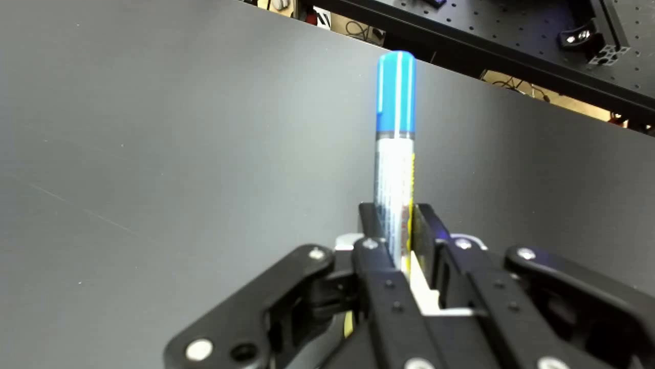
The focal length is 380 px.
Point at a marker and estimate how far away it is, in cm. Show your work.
Position in the image: (395, 164)
Opposite edges: (375, 158), (414, 160)
Size in the image = sqrt((414 - 375)**2 + (160 - 158)**2) = 39 px
Real size ~ 1.7 cm
Depth = focal length * real size / size in the image = 380 * 1.7 / 39 = 16.6 cm
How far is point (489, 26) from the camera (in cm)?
47.8
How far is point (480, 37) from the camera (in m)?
0.469
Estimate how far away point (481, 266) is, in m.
0.110
